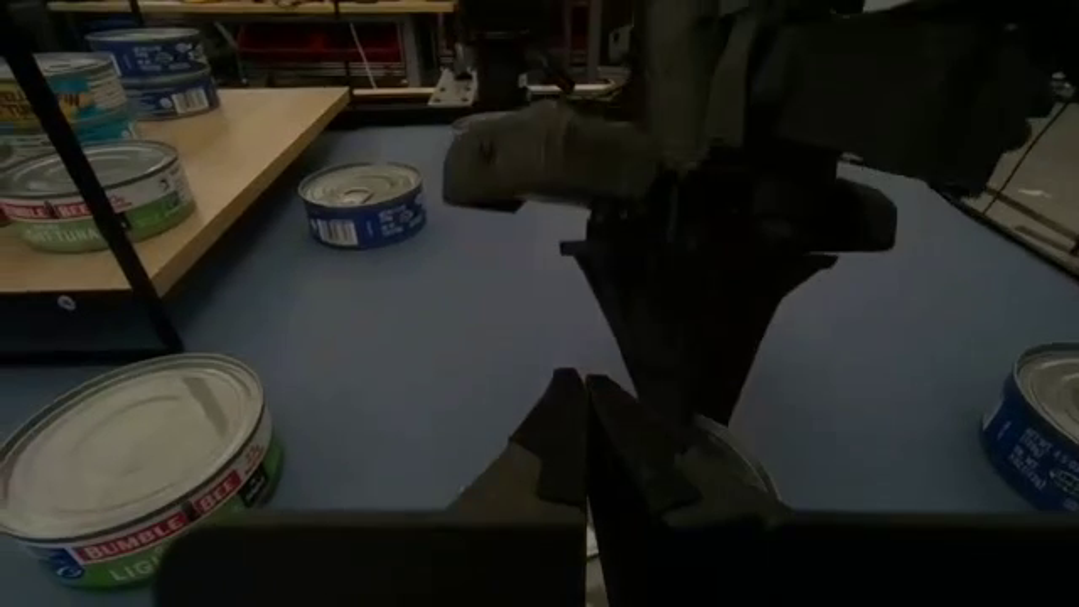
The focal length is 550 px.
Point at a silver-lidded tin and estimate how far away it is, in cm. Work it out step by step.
Location: (361, 196)
Endpoints: (307, 213), (420, 198)
Size in the image = sqrt((420 - 307)^2 + (213 - 198)^2) = 114 px
True size ≈ 7.6 cm
Distance from the camera = focal length * true size / size in the image = 550 * 7.6 / 114 = 36.7 cm
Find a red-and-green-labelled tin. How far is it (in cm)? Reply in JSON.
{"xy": [147, 456], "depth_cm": 18.7}
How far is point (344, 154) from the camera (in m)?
0.532
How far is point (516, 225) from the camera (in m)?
0.401
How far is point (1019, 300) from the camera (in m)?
0.320
